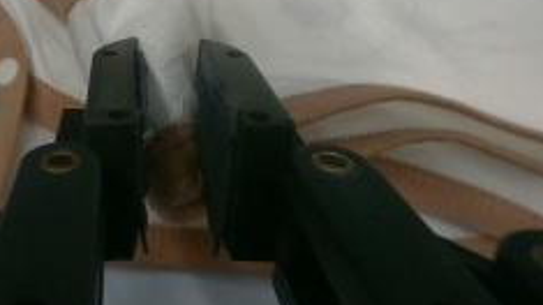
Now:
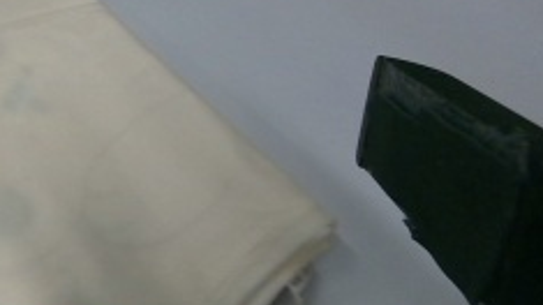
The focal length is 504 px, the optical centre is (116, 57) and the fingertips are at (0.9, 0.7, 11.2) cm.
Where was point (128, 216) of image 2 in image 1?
[475, 17]
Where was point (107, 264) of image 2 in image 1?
[459, 64]
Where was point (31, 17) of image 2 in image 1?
out of view
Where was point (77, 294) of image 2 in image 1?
[426, 89]
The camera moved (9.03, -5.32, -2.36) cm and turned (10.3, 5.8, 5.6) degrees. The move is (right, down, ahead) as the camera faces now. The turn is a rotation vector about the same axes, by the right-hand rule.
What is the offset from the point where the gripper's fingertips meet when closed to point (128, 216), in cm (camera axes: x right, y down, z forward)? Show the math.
In image 1: (475, 17)
Lens distortion: small
Corrected for the turn = (475, 17) rotated by (-10.3, -5.8, -5.6) degrees = (401, 77)
Parallax in x = 401 − 128 = 273 px
Pixels from centre = 401 − 116 = 285 px
Depth = (focal length × move right − pixels from centre × move ahead) ÷ parallax = (504 × 9.03 − 285 × (-2.36)) ÷ 273 = (4551.12 − (-672.6)) ÷ 273 = 5223.72 ÷ 273 = 19.1 cm
Right of the camera = (x − centre x) × depth ÷ focal length = (128 − 116) × 19.1 ÷ 504 = 0.5 cm
Down from the camera = (y − centre y) × depth ÷ focal length = (216 − 57) × 19.1 ÷ 504 = 6.0 cm
Offset = (right, down, depth) − fingertips = (0.5, 6.0, 19.1) − (0.9, 0.7, 11.2) = (-0.4, 5.3, 7.9) cm
Between the fingers? no
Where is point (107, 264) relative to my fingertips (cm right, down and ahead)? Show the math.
In image 1: (459, 64)
Lens distortion: small
Corrected for the turn = (459, 64) rotated by (-10.3, -5.8, -5.6) degrees = (396, 123)
Parallax in x = 396 − 107 = 289 px
Pixels from centre = 396 − 116 = 280 px
Depth = (focal length × move right − pixels from centre × move ahead) ÷ parallax = (504 × 9.03 − 280 × (-2.36)) ÷ 289 = (4551.12 − (-660.8)) ÷ 289 = 5211.92 ÷ 289 = 18.0 cm
Right of the camera = (x − centre x) × depth ÷ focal length = (107 − 116) × 18.0 ÷ 504 = -0.3 cm
Down from the camera = (y − centre y) × depth ÷ focal length = (264 − 57) × 18.0 ÷ 504 = 7.4 cm
Offset = (right, down, depth) − fingertips = (-0.3, 7.4, 18.0) − (0.9, 0.7, 11.2) = (-1.2, 6.7, 6.8) cm
Between the fingers? no
